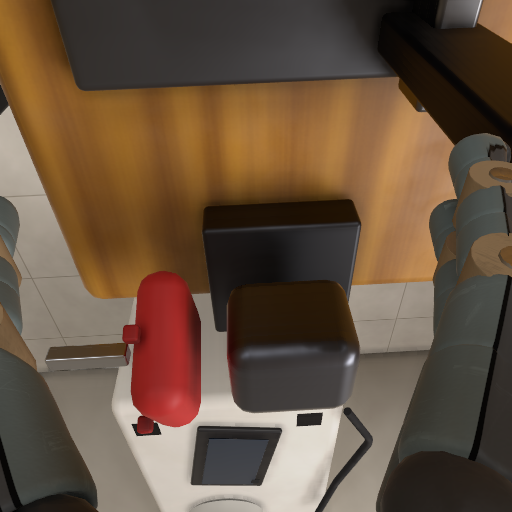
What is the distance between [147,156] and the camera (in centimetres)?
28.9

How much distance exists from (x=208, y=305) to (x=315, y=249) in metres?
0.70

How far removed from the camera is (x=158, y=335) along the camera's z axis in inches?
9.73

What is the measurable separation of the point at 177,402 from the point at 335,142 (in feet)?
0.62

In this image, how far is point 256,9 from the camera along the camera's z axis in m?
0.22

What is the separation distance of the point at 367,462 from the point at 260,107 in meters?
1.41

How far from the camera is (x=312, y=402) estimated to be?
27.3 centimetres

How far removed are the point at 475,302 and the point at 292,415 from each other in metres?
0.84

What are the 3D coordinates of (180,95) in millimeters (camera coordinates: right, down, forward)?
(-46, -97, 264)

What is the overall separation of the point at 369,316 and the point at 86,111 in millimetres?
1427

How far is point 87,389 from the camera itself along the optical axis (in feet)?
5.34

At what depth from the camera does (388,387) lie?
62.97 inches

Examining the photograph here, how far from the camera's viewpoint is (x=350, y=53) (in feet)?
0.77

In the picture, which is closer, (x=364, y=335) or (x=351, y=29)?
(x=351, y=29)

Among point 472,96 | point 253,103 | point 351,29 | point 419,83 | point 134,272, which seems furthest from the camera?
point 134,272

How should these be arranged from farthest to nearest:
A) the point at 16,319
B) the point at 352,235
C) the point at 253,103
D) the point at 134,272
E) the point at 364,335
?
1. the point at 364,335
2. the point at 134,272
3. the point at 352,235
4. the point at 253,103
5. the point at 16,319

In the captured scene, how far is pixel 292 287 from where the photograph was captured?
0.922ft

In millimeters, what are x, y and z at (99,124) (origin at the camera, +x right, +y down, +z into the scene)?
(-98, -82, 273)

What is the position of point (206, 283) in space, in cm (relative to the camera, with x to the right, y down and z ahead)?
(-4.2, 2.3, 37.1)

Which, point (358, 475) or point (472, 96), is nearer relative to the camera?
point (472, 96)

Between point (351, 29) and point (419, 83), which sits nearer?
point (419, 83)

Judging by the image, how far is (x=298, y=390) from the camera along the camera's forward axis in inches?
10.36

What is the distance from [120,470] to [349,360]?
4.603 ft
